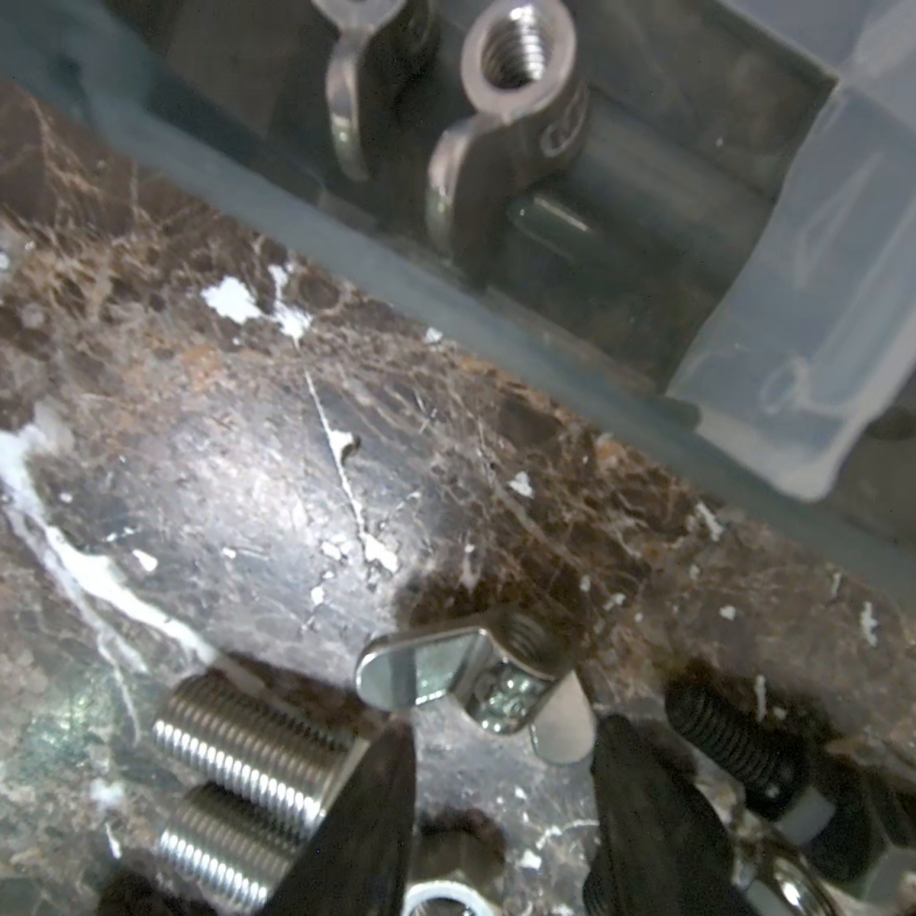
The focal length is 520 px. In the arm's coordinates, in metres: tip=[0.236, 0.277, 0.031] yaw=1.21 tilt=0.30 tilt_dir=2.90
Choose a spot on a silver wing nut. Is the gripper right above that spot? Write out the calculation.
Silver wing nut: pixel (471, 681)
Going straight down, the gripper lands at: (507, 730)
Offset right in the image: about -0.008 m
Offset up in the image: about 0.009 m
Image right, in the arm's axes = (cos(yaw), sin(yaw)) = (cos(1.21), sin(1.21)) = (0.353, 0.936)
Image up, in the arm's axes = (-sin(yaw), cos(yaw)) = (-0.936, 0.353)
Move = offset right * image right + offset up * image up = -0.008 * (0.353, 0.936) + 0.009 * (-0.936, 0.353) = (-0.011, -0.004) m
Goal = tip + move = (0.236, 0.277) + (-0.011, -0.004) = (0.225, 0.273) m
Length of the move = sqrt((-0.011)^2 + (-0.004)^2) = 0.012 m
Lined up (within 0.02 m)? 0.012 < 0.02, so yes
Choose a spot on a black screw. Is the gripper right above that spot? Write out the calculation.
Black screw: pixel (737, 746)
Going straight down, the gripper lands at: (507, 730)
Offset right in the image: about 0.046 m
Offset up in the image: about -0.006 m
Image right, in the arm's axes = (cos(yaw), sin(yaw)) = (cos(1.21), sin(1.21)) = (0.353, 0.936)
Image up, in the arm's axes = (-sin(yaw), cos(yaw)) = (-0.936, 0.353)
Move = offset right * image right + offset up * image up = 0.046 * (0.353, 0.936) + (-0.006) * (-0.936, 0.353) = (0.022, 0.041) m
Goal = tip + move = (0.236, 0.277) + (0.022, 0.041) = (0.258, 0.318) m
Length of the move = sqrt(0.022^2 + 0.041^2) = 0.047 m
Lined up (within 0.02 m)? 0.047 >= 0.02, so no
